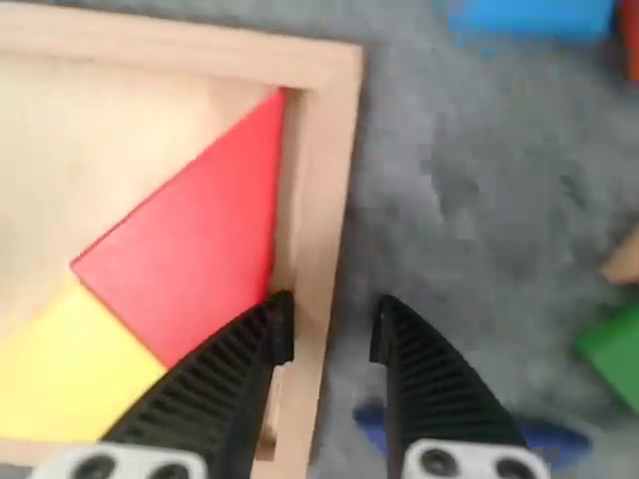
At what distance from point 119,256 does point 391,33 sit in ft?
0.308

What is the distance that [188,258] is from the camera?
0.129 meters

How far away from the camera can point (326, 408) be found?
0.140m

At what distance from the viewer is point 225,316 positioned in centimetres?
13.4

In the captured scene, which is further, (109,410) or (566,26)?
(109,410)

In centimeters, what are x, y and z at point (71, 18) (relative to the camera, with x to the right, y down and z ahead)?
(-5.8, -5.2, 10.8)

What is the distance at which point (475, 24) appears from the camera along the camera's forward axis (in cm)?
10.6

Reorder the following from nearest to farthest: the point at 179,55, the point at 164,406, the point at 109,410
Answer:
the point at 164,406 < the point at 179,55 < the point at 109,410

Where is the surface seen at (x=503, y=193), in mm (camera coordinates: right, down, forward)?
(50, -11, 120)

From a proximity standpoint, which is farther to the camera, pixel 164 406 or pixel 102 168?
pixel 102 168

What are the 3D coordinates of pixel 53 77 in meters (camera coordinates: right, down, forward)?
(-0.068, -0.041, 0.119)

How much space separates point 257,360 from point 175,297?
42 mm

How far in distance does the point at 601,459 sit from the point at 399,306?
8.9 centimetres

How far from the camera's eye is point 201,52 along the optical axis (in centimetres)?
11.0

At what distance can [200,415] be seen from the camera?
85 millimetres

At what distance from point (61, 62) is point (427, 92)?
0.310ft

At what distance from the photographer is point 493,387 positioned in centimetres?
13.7

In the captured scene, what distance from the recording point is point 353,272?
127mm

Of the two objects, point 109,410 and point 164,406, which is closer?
point 164,406

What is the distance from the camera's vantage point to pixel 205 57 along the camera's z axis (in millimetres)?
111

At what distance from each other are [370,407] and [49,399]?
0.099m

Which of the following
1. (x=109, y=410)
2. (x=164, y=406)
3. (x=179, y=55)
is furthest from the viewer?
(x=109, y=410)

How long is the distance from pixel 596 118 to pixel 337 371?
0.097 meters
